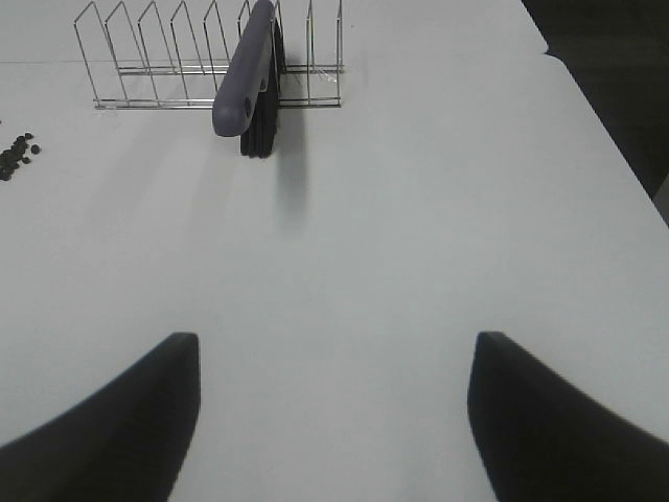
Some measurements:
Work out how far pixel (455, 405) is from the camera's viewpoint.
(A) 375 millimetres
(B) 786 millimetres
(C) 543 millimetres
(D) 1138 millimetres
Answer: A
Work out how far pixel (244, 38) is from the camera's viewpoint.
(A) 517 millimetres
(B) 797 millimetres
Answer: A
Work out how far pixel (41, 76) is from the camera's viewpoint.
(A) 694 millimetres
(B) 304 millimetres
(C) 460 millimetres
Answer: A
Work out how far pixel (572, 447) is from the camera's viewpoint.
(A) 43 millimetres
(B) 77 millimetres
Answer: B
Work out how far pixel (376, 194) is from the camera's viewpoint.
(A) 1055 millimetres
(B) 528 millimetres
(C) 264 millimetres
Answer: B
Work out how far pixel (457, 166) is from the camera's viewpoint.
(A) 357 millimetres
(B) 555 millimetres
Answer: B
